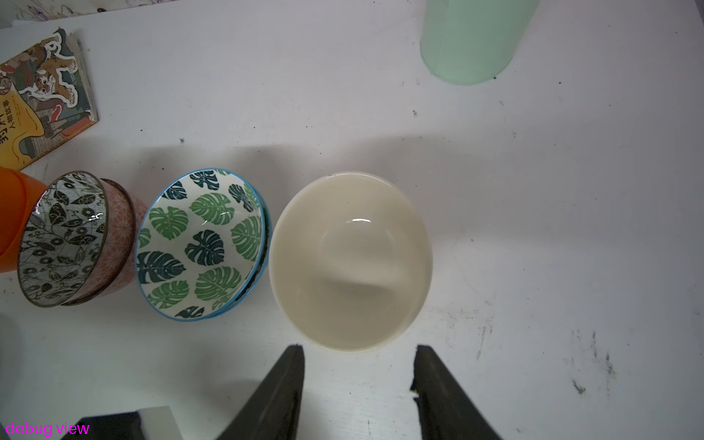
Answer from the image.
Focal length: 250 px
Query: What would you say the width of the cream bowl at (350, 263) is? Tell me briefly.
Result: Roughly 11.1 cm.
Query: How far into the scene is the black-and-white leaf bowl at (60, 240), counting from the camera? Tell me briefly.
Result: 25.9 cm from the camera.
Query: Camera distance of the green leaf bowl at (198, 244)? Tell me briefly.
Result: It's 25.6 cm away.
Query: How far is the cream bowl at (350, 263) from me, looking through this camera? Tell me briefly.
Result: Estimated at 22.0 cm.
